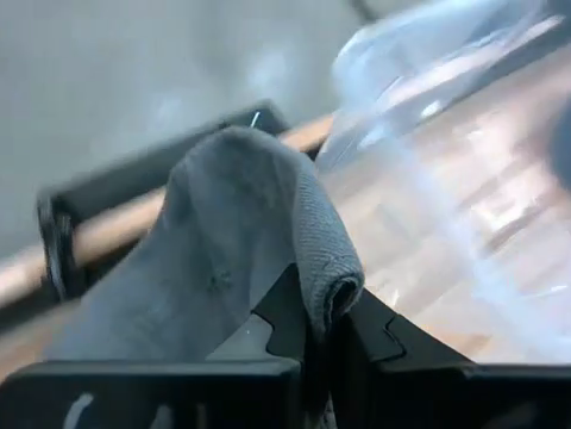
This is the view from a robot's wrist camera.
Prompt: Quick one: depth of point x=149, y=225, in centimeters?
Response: 28.7 cm.

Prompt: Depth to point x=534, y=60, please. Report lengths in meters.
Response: 0.470 m.

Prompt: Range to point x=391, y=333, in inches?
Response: 2.7 in.

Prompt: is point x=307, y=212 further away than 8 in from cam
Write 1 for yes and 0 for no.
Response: 0

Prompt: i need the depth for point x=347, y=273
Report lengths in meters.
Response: 0.076 m.

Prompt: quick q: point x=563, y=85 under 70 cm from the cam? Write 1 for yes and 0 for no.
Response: 1

